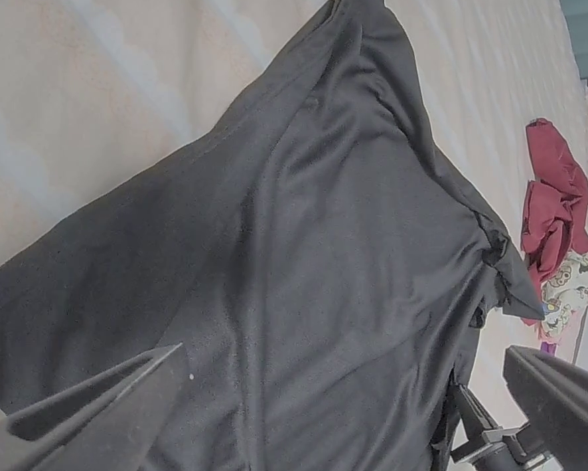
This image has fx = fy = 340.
### Work out how far the point at column 48, row 339 is from the camera's viewpoint. Answer in a sentence.
From where the picture was taken, the point at column 48, row 339 is about 150 mm away.

### How much is the distance from the point at column 290, row 246 to the point at column 48, row 339? Answer in a sentence.
distance from the point at column 290, row 246 to the point at column 48, row 339 is roughly 152 mm

### Distance of the point at column 182, row 307 relative to the point at column 121, row 335? Answer in a sentence.
The distance of the point at column 121, row 335 from the point at column 182, row 307 is about 36 mm.

